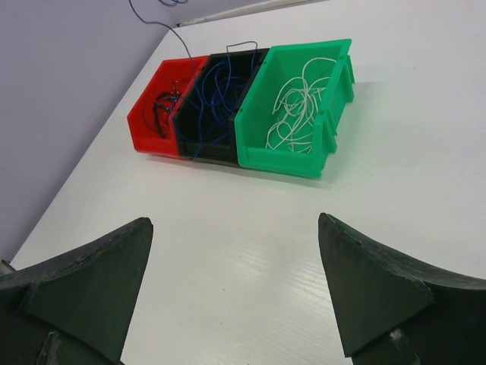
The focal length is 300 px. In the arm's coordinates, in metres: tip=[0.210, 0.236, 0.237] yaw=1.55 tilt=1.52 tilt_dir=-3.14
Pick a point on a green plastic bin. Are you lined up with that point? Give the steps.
Green plastic bin: at (284, 62)
Going straight down, the gripper lands at: (336, 316)
Error right in the picture ≈ 0.007 m (measured in the arm's xy plane; from this camera angle, the point appears left of the landing spot)
Error up in the picture ≈ 0.337 m
Picture right, in the arm's axes = (cos(yaw), sin(yaw)) = (cos(1.55), sin(1.55)) = (0.021, 1.000)
Picture up, in the arm's axes = (-sin(yaw), cos(yaw)) = (-1.000, 0.021)
Move = error right × picture right + error up × picture up = 0.007 × (0.021, 1.000) + 0.337 × (-1.000, 0.021) = (-0.337, 0.014) m
Goal = tip + move = (0.210, 0.236) + (-0.337, 0.014) = (-0.127, 0.250) m
Distance to move = √((-0.337)² + 0.014²) = 0.337 m
Lined up (within 0.02 m)? 0.337 ≥ 0.02, so no
